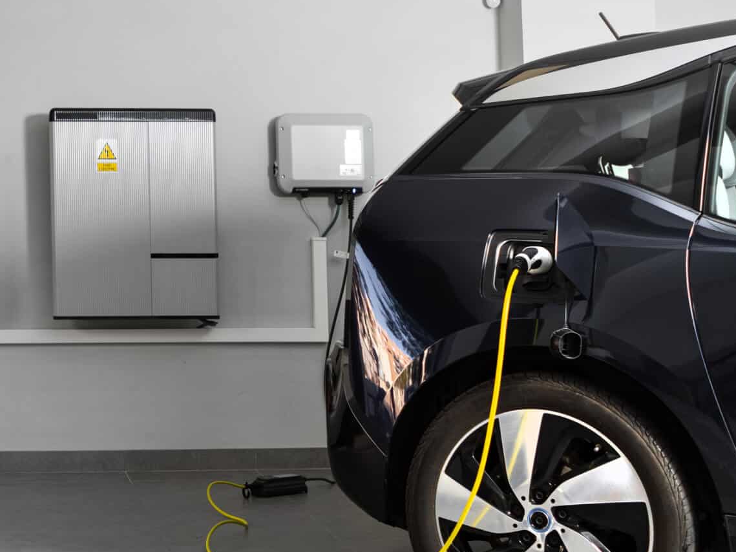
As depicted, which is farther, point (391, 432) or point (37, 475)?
point (37, 475)

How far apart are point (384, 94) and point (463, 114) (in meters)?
2.95

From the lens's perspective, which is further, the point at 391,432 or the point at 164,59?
the point at 164,59

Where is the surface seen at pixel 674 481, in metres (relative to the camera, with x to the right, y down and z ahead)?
(0.65, 0.44, 2.54)

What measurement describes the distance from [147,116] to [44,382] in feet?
4.48

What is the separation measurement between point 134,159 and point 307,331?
3.87 feet

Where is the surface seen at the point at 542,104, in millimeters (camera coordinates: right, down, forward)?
(419, -414, 2867)

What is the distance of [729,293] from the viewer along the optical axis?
247cm

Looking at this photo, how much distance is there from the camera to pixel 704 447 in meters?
2.50

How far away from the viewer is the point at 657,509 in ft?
8.31

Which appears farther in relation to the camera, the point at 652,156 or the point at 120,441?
the point at 120,441

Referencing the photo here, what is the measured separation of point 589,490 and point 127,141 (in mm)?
3494

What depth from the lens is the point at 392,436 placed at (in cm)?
289

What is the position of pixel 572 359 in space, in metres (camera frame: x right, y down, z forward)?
(0.45, 0.18, 2.63)

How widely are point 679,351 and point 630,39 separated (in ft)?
2.70

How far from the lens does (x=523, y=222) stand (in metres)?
2.74

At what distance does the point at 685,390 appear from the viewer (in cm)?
251

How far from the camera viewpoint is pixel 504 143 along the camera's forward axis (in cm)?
289

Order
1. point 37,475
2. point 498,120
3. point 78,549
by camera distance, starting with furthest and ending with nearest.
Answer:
point 37,475 → point 78,549 → point 498,120

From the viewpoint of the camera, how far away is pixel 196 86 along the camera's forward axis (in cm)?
572

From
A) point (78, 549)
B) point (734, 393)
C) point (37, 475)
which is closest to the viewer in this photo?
point (734, 393)

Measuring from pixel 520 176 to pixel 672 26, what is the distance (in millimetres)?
3881

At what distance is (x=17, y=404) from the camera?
555 cm
